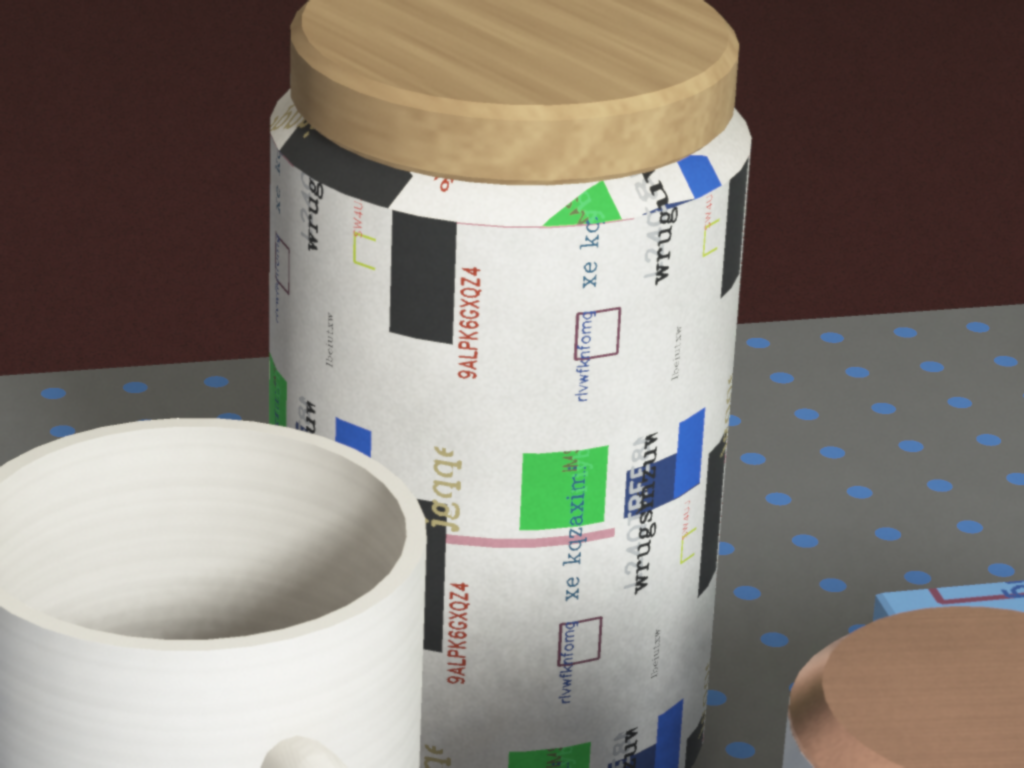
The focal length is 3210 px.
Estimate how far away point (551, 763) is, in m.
0.600
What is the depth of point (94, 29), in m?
2.887
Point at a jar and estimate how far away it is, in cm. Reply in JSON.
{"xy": [525, 343], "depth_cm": 55.8}
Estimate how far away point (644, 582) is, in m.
0.591
